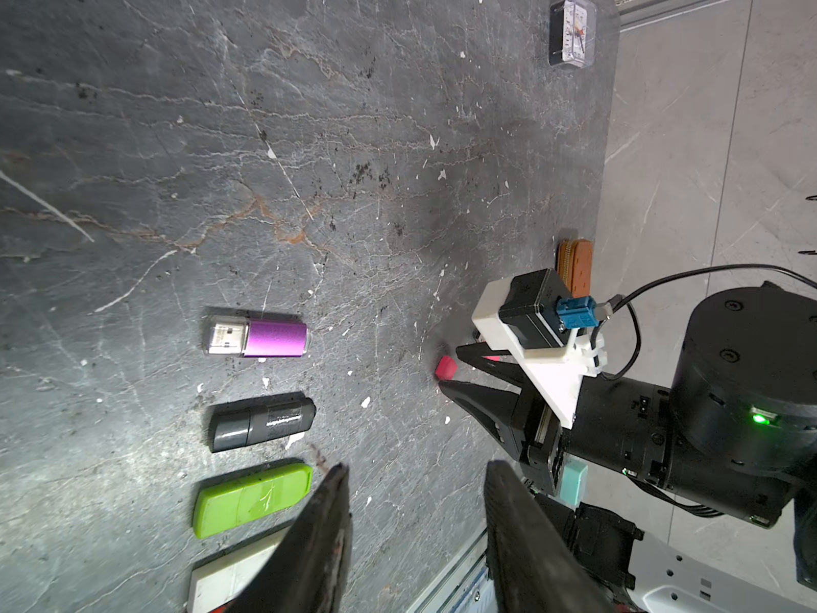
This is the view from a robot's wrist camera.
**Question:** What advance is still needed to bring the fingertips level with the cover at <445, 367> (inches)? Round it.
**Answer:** 7 in

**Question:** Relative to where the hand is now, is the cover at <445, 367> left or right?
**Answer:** right

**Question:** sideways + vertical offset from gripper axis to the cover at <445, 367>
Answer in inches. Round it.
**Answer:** right: 1 in; down: 4 in

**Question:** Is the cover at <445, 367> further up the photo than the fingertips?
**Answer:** yes

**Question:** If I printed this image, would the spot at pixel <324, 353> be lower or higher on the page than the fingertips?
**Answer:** higher

